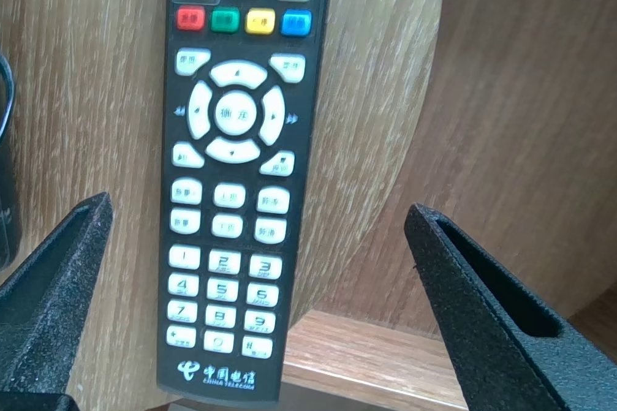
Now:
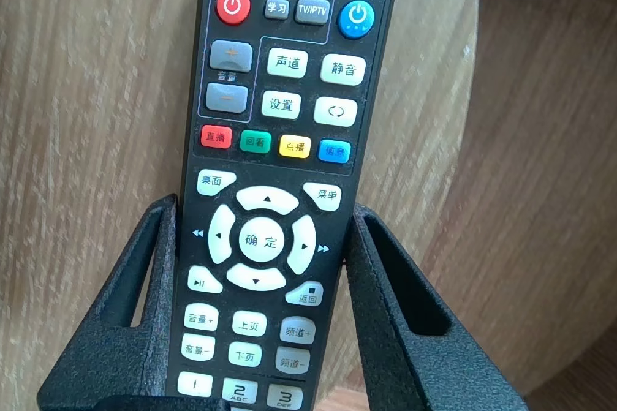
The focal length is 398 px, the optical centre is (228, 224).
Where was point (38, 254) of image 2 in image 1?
[63, 165]
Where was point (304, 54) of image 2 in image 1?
out of view
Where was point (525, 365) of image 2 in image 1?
[552, 296]
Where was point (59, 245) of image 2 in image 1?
[79, 155]
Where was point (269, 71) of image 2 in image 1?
out of view
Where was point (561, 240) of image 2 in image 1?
[585, 160]
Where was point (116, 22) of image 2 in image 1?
out of view
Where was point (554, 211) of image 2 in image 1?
[576, 129]
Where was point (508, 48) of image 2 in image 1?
out of view
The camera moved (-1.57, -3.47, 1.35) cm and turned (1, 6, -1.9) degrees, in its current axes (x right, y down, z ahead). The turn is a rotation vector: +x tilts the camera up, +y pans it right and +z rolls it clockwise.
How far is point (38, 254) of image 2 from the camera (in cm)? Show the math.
In image 1: (63, 165)
Lens distortion: small
Without the rotation = (63, 165) rotated by (-1, -6, 1.9) degrees = (14, 163)
Parallax in y = 163 - 254 = -91 px
Pixels from centre = 163 - 224 = -61 px
Depth = (focal length * move down - pixels from centre * move ahead) / parallax = (398 * (-3.47) - (-61) * 1.35) / (-91) = (-1381.06 - (-82.35)) / (-91) = -1298.71 / (-91) = 14.3 cm
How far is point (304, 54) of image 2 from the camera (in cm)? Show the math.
In image 1: out of view, so can't triangulate
Depth: about 9.8 cm
